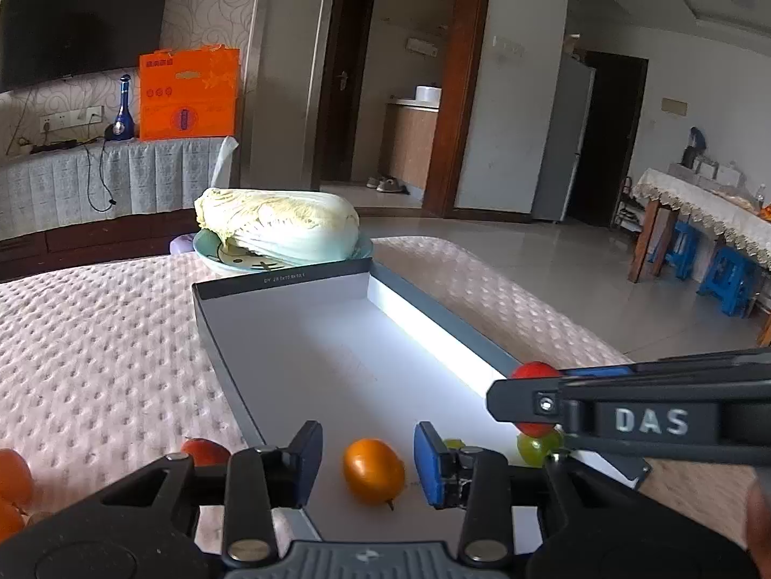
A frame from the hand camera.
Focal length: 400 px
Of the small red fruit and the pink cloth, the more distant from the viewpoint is the pink cloth.
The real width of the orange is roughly three centimetres.
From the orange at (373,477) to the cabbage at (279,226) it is twenty-nine centimetres.
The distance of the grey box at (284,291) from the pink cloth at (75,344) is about nineteen centimetres.
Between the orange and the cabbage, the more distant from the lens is the cabbage.
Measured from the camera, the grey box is thirty-four centimetres away.
